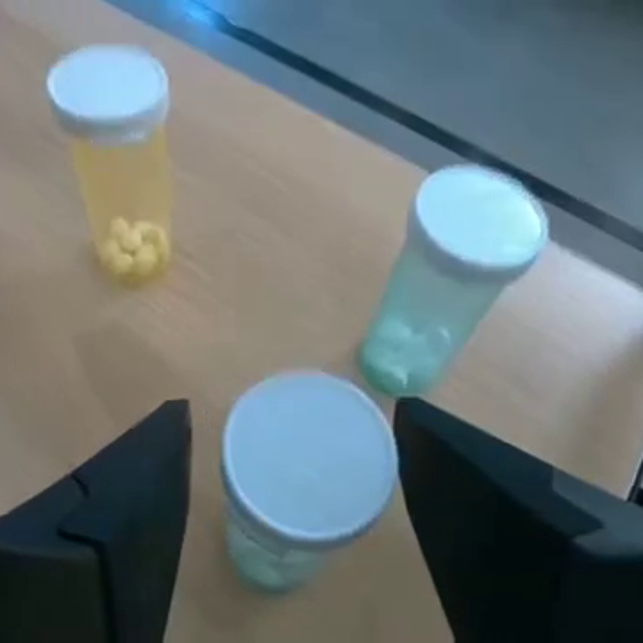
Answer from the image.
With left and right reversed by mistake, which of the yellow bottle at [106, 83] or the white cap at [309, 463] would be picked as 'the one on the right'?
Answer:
The yellow bottle
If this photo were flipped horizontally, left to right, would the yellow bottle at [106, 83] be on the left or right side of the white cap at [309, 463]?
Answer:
Right
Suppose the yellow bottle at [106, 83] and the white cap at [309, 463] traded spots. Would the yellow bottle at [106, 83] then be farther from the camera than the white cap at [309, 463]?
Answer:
No
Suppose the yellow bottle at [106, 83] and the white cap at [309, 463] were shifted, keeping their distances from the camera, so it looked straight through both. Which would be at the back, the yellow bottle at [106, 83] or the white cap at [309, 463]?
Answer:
The yellow bottle
